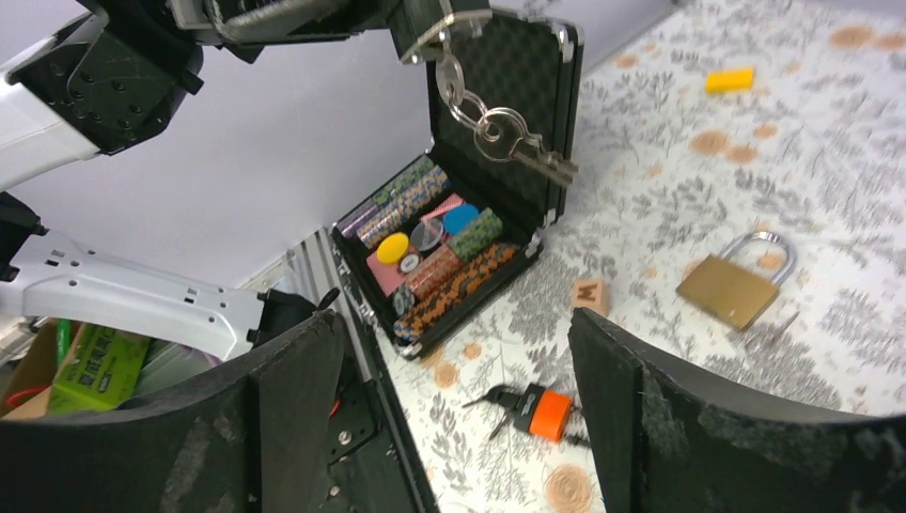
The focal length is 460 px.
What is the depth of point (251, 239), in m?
0.750
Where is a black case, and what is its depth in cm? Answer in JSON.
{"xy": [520, 61], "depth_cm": 47.9}
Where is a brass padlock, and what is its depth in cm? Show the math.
Location: (721, 288)
Opposite edges: (719, 254), (769, 304)
Size in pixels = √((769 − 719)² + (304 − 254)²) = 71 px
Real size ≈ 6.1 cm
Distance = focal length × real size ÷ size in pixels = 460 × 6.1 ÷ 71 = 39.5 cm
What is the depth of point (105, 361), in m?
0.730
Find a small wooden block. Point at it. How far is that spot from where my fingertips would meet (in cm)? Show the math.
Where the fingertips would meet: at (454, 318), depth ≈ 14.9 cm
Small wooden block: at (590, 289), depth ≈ 45.7 cm
Ahead = object depth − fingertip depth = 45.7 − 14.9 = 30.8 cm
Right of the fingertips ≈ 13.2 cm
Down from the fingertips ≈ 0.9 cm
Total distance = √(ahead² + right² + down²) = √(30.8² + 13.2² + 0.9²) = 33.5 cm
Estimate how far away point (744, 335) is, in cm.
39.7
